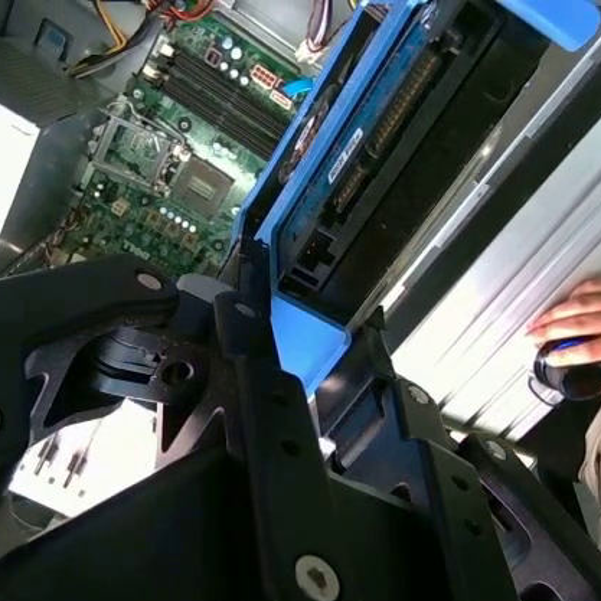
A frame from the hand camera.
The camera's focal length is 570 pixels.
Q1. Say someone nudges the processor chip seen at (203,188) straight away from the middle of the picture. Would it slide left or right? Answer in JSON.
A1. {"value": "left"}

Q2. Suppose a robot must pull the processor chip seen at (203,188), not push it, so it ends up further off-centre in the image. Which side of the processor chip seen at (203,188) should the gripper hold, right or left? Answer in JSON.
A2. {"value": "left"}

